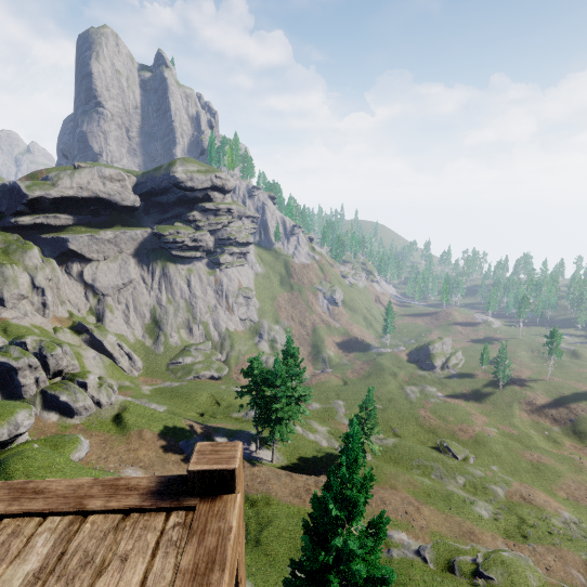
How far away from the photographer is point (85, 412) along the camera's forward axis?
128ft

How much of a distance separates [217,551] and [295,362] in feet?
141

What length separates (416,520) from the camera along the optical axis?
34708 mm

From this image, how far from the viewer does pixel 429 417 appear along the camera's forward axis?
62.1 metres

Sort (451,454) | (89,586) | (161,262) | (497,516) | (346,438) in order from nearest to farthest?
1. (89,586)
2. (346,438)
3. (497,516)
4. (451,454)
5. (161,262)

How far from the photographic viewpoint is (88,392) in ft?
133

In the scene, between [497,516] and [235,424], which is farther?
[235,424]

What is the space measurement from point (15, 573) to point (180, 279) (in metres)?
82.2

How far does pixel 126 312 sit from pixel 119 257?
12.0 metres

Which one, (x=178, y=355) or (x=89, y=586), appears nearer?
(x=89, y=586)

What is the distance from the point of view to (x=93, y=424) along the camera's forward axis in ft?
128

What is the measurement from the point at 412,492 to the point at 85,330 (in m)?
56.5

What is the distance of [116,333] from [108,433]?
35.0 metres

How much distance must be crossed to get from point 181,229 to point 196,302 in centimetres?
1716

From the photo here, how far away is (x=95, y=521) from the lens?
86.6 inches

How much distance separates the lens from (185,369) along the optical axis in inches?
2724

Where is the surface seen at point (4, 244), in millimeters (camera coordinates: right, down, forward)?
(-50780, -8777, 62720)

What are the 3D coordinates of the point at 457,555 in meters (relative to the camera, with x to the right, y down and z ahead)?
(12.83, 20.35, 27.29)

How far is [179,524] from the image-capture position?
217cm

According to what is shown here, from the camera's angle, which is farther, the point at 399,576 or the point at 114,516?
the point at 399,576

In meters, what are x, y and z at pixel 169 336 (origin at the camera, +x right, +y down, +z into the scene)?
(-26.02, 8.93, 74.47)

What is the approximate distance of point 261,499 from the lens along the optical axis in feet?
115

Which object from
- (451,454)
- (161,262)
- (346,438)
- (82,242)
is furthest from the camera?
(161,262)
